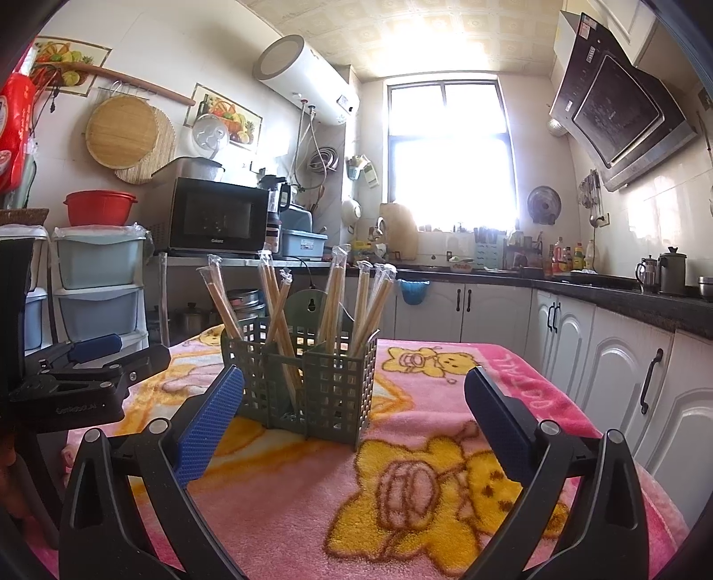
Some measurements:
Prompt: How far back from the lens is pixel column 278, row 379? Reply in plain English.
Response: Pixel column 278, row 379 has a depth from the camera of 287 mm.

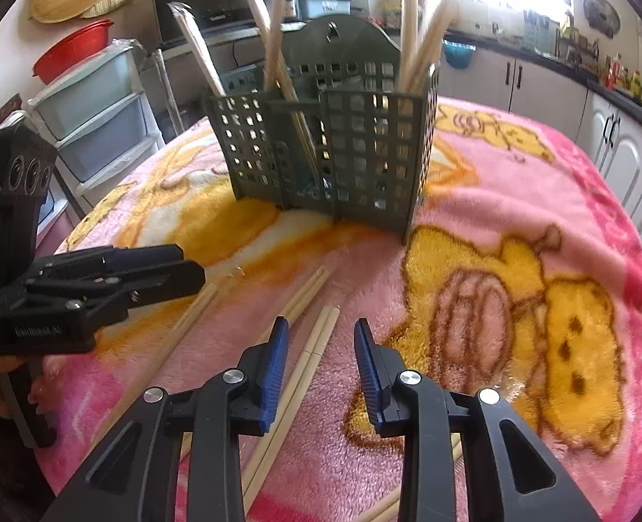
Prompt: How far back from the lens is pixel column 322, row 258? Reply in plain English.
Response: Pixel column 322, row 258 has a depth from the camera of 190 mm.

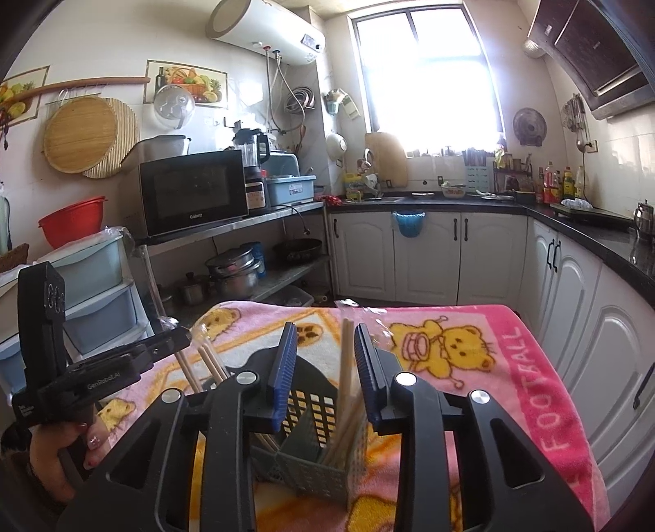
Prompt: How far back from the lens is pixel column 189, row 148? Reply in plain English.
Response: Pixel column 189, row 148 has a depth from the camera of 1088 mm.

